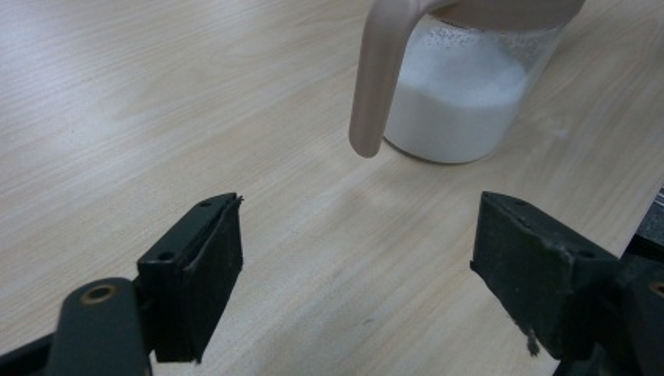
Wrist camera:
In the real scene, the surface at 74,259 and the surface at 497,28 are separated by 196 millimetres, point to point.
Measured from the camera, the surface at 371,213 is 167 millimetres away.
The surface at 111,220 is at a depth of 161 millimetres.
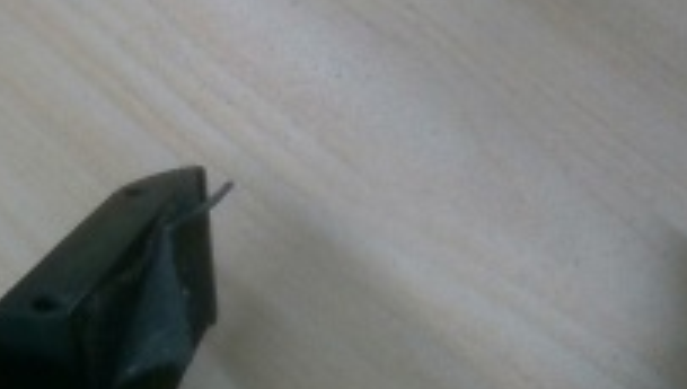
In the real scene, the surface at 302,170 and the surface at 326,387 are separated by 35 millimetres, point to point.
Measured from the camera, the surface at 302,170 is 123 millimetres away.
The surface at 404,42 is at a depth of 129 millimetres.
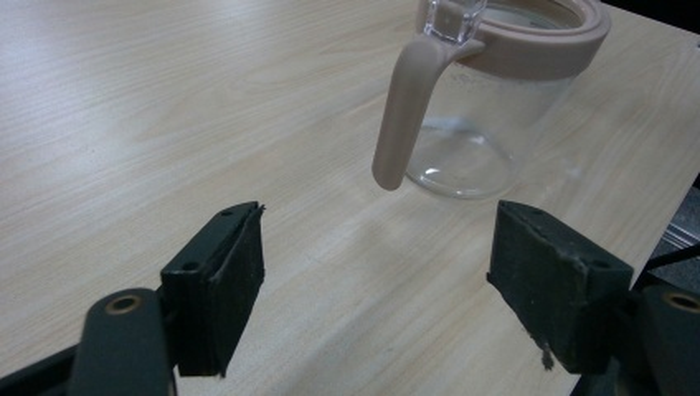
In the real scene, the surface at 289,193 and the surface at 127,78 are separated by 162 millimetres, point to point.
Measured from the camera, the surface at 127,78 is 255 millimetres away.
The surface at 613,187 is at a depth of 219 millimetres.
